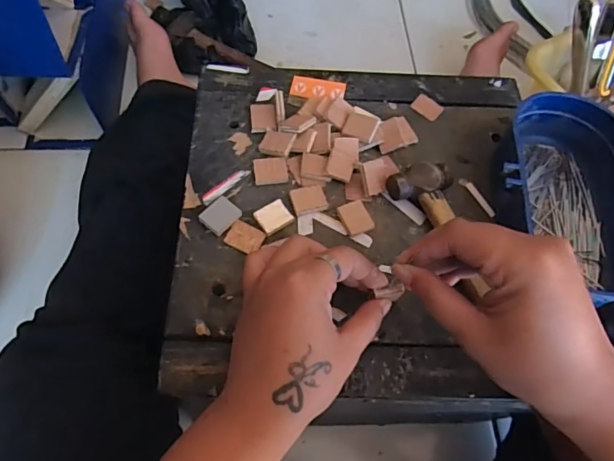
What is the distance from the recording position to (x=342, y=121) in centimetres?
36.7

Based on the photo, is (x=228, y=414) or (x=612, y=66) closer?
(x=228, y=414)

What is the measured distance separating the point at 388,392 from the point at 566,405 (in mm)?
101

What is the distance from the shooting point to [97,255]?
0.418m

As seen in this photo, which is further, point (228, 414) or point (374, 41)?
point (374, 41)

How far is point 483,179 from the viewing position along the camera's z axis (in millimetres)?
366

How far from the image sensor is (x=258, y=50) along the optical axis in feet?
2.290

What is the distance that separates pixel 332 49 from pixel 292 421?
0.621 m

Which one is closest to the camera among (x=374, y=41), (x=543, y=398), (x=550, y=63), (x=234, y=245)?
(x=543, y=398)

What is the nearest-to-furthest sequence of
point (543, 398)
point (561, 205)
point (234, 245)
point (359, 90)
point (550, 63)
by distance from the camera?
point (543, 398), point (234, 245), point (561, 205), point (359, 90), point (550, 63)

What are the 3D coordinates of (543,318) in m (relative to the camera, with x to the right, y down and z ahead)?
(0.104, 0.039, 0.209)

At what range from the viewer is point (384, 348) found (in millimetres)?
300

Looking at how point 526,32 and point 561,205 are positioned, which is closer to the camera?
point 561,205

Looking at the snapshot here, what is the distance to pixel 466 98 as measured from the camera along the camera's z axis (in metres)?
0.405

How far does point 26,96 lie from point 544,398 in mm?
668

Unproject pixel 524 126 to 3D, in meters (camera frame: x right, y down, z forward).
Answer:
(0.170, -0.081, 0.369)

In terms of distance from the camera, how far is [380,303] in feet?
0.962

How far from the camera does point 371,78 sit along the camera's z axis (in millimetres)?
406

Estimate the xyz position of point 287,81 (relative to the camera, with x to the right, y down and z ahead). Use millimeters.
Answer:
(-17, -128, 397)

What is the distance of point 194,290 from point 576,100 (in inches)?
12.13

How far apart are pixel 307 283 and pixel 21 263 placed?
0.420 metres

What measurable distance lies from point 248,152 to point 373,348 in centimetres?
17.4

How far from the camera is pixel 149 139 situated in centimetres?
52.7
